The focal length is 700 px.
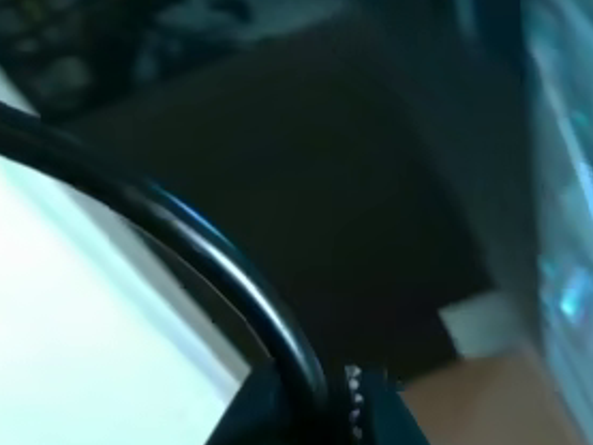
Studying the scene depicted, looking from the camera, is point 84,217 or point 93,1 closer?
point 93,1

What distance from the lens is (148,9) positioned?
1.862 ft

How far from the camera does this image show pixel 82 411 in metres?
0.877

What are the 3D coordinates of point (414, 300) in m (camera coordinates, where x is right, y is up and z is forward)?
(0.168, -0.109, 0.999)

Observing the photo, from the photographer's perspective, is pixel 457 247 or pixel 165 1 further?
pixel 457 247

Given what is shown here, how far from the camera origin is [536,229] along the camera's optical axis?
3.126ft

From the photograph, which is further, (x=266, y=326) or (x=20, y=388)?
(x=20, y=388)

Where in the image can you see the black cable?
[61, 140]

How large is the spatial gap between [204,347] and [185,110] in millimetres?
328

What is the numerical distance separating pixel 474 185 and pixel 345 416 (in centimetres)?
79.3

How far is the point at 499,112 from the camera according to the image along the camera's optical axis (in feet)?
2.531

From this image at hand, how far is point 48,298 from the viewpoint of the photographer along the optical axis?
69.3cm

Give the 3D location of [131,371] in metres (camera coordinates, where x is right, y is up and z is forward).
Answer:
(-0.191, -0.171, 0.833)

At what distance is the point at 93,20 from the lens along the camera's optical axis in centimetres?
55.9

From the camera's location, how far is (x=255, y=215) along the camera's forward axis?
2.558 feet

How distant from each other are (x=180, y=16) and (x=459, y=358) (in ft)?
2.378

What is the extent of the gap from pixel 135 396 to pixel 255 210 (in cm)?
29.4

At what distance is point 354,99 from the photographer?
2.301ft
